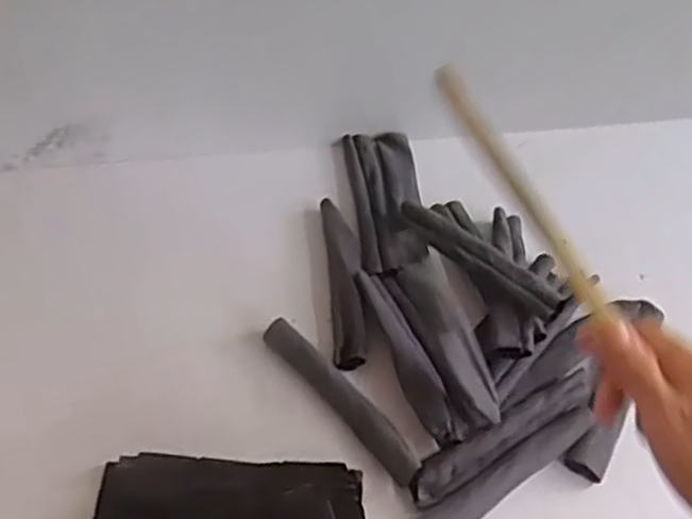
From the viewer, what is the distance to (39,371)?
85.8cm

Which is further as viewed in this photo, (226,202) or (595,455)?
(226,202)

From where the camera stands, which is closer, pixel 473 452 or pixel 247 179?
pixel 473 452

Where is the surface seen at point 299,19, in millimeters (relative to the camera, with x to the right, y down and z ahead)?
(-57, -295, 960)

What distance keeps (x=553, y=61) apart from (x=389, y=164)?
29.94 inches

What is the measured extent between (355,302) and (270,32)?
40.9 centimetres

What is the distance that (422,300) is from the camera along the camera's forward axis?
2.022 feet

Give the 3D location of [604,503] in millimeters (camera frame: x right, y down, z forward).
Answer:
(221, 208, 652)

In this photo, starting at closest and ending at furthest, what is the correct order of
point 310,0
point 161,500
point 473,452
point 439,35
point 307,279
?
point 161,500 < point 473,452 < point 307,279 < point 310,0 < point 439,35

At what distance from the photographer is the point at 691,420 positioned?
1.207 ft

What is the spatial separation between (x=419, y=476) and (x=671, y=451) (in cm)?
30.9

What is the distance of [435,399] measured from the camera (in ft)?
2.217

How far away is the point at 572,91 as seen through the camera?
1.490 m

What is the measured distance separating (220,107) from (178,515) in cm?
53.6

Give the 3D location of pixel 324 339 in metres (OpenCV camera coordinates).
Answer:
(-0.020, 0.076, 0.736)

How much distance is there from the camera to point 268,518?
1.940 ft

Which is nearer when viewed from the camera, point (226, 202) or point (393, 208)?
point (393, 208)

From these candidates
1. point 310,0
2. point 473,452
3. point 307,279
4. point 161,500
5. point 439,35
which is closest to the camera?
point 161,500

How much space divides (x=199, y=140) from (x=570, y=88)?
0.832m

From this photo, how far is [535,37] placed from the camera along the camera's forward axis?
4.794 ft

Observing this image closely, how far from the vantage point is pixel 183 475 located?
0.617 metres

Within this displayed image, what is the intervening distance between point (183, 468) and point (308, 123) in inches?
20.13

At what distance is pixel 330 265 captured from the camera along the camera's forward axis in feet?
2.534
